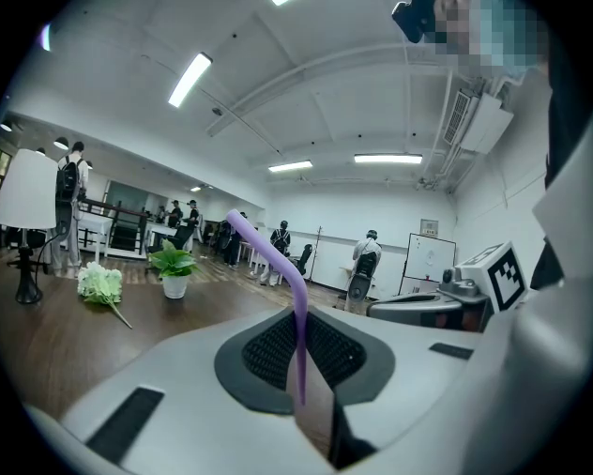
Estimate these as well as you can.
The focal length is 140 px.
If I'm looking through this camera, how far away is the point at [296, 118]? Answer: 2350 millimetres
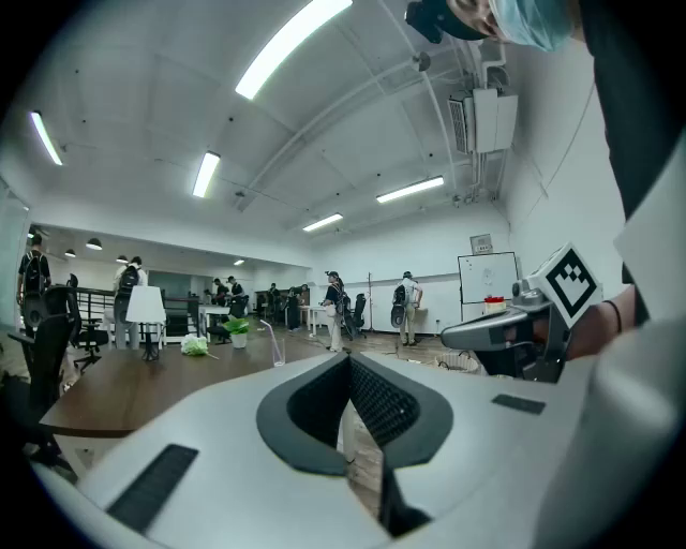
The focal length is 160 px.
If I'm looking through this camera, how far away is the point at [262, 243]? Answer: 4296 millimetres
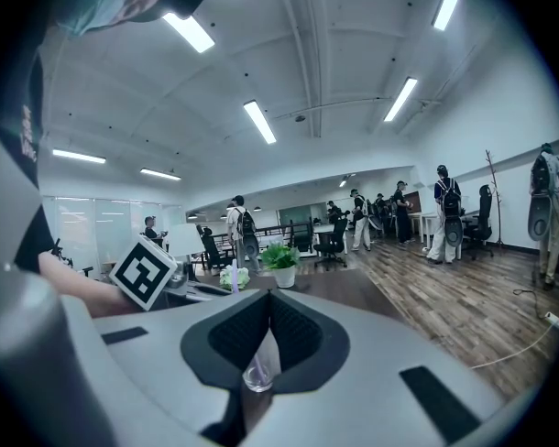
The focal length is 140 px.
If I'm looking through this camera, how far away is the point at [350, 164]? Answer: 3406 millimetres
